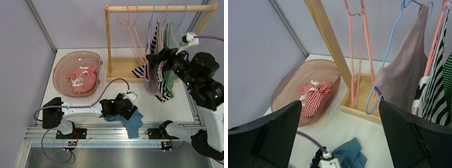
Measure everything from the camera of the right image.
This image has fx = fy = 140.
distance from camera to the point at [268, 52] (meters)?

0.857 meters

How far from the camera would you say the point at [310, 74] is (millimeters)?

921 millimeters

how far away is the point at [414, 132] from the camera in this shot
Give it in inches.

3.1 inches

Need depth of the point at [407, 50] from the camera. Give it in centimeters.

34.5 centimeters

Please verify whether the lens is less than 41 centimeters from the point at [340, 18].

no

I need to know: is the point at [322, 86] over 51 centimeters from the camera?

yes

